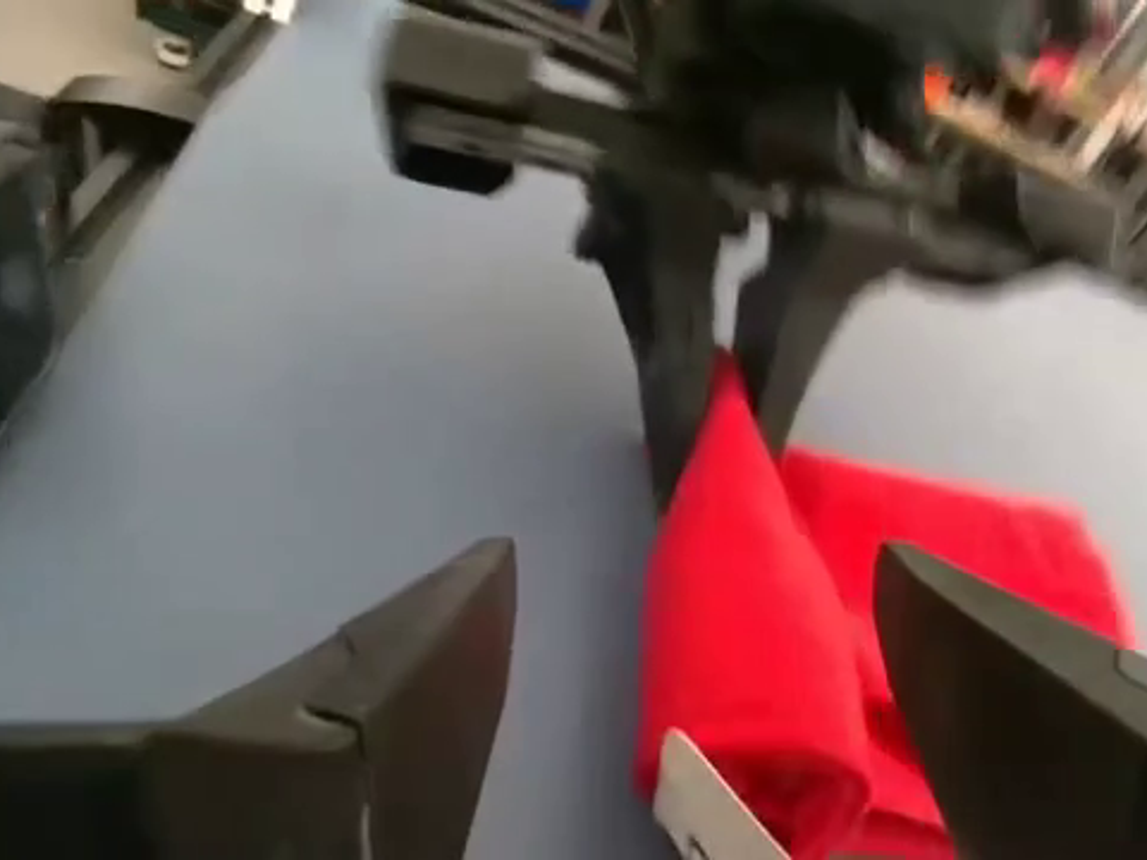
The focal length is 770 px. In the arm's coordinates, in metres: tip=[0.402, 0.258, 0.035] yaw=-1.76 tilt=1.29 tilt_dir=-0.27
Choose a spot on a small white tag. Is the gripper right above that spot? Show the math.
Small white tag: at (696, 796)
Spot straight below the gripper: (587, 771)
Offset right in the image ≈ 0.010 m
Offset up in the image ≈ -0.017 m
Image right, in the arm's axes = (cos(yaw), sin(yaw)) = (cos(-1.76), sin(-1.76)) = (-0.188, -0.982)
Image up, in the arm's axes = (-sin(yaw), cos(yaw)) = (0.982, -0.188)
Move = offset right × image right + offset up × image up = 0.010 × (-0.188, -0.982) + (-0.017) × (0.982, -0.188) = (-0.019, -0.007) m
New position = tip + move = (0.402, 0.258) + (-0.019, -0.007) = (0.383, 0.251) m
Distance to move = √((-0.019)² + (-0.007)²) = 0.02025 m
Lined up (within 0.02 m)? 0.02025 ≥ 0.02, so no
